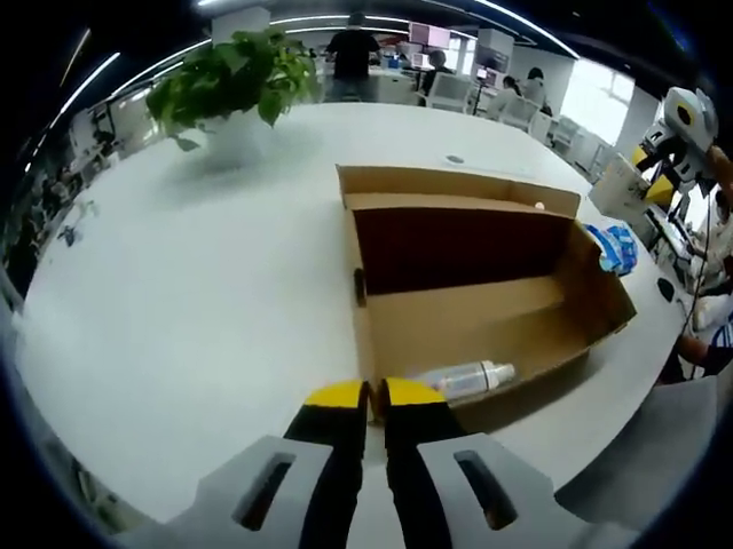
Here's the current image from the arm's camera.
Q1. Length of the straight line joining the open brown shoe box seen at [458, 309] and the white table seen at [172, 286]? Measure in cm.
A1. ~34.5cm

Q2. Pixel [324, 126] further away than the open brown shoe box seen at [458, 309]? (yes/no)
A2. Yes

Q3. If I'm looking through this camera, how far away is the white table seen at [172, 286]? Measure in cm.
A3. ~22.7cm

